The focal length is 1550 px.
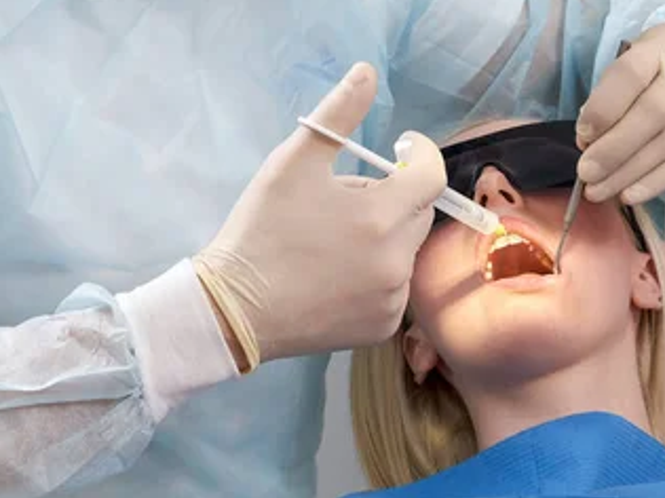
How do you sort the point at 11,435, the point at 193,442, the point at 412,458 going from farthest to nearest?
the point at 412,458
the point at 193,442
the point at 11,435

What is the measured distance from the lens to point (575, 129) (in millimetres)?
1477

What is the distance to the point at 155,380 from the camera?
1.12 m

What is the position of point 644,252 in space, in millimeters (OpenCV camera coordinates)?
(322, 3, 1590)

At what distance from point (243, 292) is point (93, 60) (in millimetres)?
256

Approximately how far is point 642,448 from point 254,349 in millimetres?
424

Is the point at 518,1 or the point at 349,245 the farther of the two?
the point at 518,1

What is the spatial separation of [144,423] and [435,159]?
0.32 meters

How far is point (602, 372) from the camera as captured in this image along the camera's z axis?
1488 millimetres

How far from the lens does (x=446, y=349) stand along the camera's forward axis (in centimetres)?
147

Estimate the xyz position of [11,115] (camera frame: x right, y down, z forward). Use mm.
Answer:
(-248, -104, 1217)

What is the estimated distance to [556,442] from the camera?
1375 millimetres

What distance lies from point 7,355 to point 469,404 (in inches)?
22.1

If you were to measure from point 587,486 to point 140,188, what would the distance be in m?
0.47

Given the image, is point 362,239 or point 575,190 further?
point 575,190

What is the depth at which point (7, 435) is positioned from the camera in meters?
1.10

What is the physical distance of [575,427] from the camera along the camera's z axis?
1.39m

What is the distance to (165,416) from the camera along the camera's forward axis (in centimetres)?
122

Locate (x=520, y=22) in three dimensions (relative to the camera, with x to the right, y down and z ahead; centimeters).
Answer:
(18, -22, 152)

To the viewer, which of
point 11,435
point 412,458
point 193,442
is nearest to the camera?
point 11,435

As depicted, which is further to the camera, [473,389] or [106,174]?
[473,389]

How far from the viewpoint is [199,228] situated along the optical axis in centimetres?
131

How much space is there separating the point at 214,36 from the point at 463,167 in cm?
30
